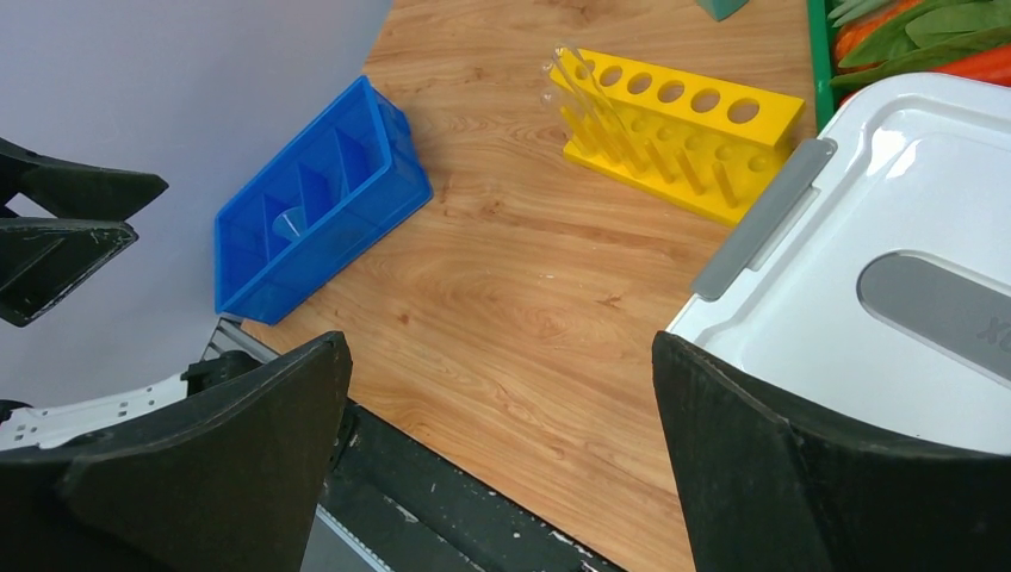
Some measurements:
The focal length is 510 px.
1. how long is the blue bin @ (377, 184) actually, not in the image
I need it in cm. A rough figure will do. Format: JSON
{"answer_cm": 37}
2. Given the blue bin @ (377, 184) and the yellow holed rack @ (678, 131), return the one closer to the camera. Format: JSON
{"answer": "yellow holed rack"}
